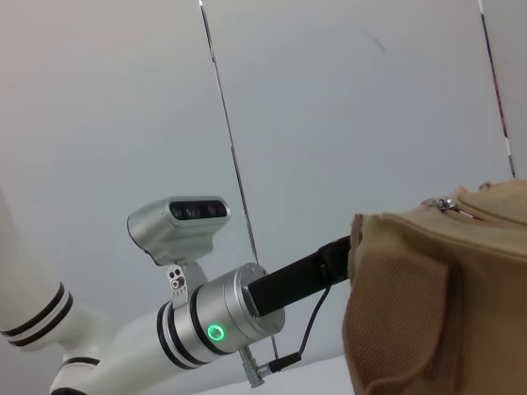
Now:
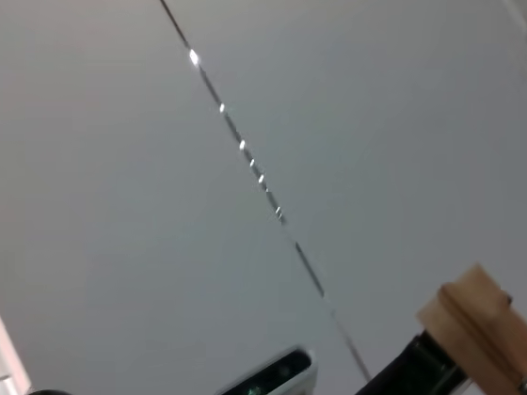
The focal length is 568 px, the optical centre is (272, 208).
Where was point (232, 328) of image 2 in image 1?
[138, 170]
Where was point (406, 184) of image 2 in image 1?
[334, 94]
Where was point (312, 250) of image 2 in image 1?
[234, 124]
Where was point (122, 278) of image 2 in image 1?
[42, 88]
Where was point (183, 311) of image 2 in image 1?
[94, 139]
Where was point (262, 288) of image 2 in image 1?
[177, 142]
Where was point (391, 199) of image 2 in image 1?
[318, 103]
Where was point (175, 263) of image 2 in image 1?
[100, 91]
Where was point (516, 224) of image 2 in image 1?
[411, 159]
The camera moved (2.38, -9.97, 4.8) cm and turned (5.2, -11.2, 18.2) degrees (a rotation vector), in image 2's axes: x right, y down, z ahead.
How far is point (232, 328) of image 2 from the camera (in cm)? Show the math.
Match in image 1: (138, 170)
Lens distortion: small
Corrected for the turn = (138, 170) rotated by (-5.2, 11.2, -18.2) degrees = (253, 247)
Parallax in y = 247 - 328 = -81 px
Pixels from centre = 247 - 208 = 39 px
Depth = (focal length * move down - pixels from centre * move ahead) / parallax = (568 * (-9.97) - 39 * 4.8) / (-81) = (-5662.96 - 187.2) / (-81) = -5850.16 / (-81) = 72.2 cm
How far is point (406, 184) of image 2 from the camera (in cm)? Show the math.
Match in image 1: (334, 94)
Lens distortion: small
Corrected for the turn = (334, 94) rotated by (-5.2, 11.2, -18.2) degrees = (414, 111)
Parallax in y = 111 - 184 = -73 px
Pixels from centre = 111 - 208 = -97 px
Depth = (focal length * move down - pixels from centre * move ahead) / parallax = (568 * (-9.97) - (-97) * 4.8) / (-73) = (-5662.96 - (-465.6)) / (-73) = -5197.36 / (-73) = 71.2 cm
